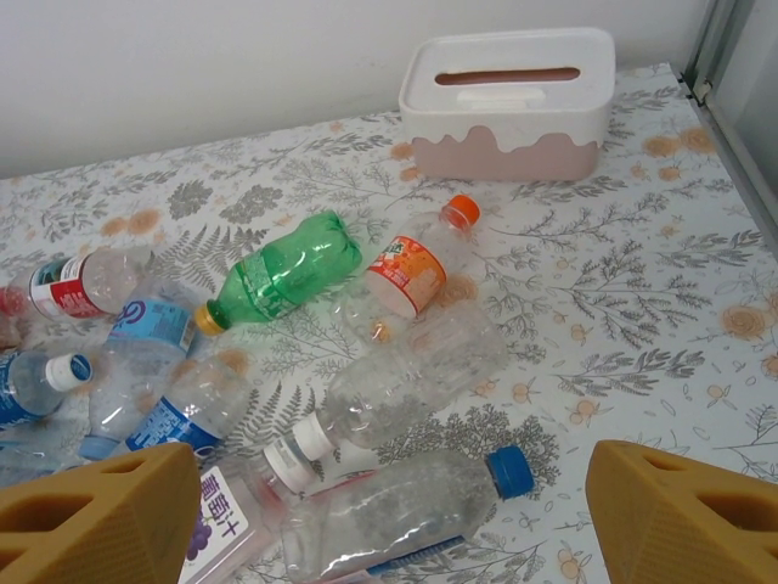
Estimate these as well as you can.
<question>Suppose the blue-capped bottle at (428, 501) is pushed on its left side, camera view. Does it slide toward the green bottle at (311, 258)?</question>
<answer>no</answer>
<question>Suppose the blue-capped bottle at (428, 501) is rotated so it points at the green bottle at (311, 258). Does it then point left or right in the camera's view?</question>
<answer>left</answer>
<question>If the photo is revealed on screen with an upward wipe, which of the green bottle at (311, 258) or the blue-capped bottle at (428, 501) shows up first?</question>
<answer>the blue-capped bottle</answer>
<question>Scanning this photo from bottom to top, which of the green bottle at (311, 258) or the blue-capped bottle at (428, 501) do you reach last?</question>
<answer>the green bottle</answer>
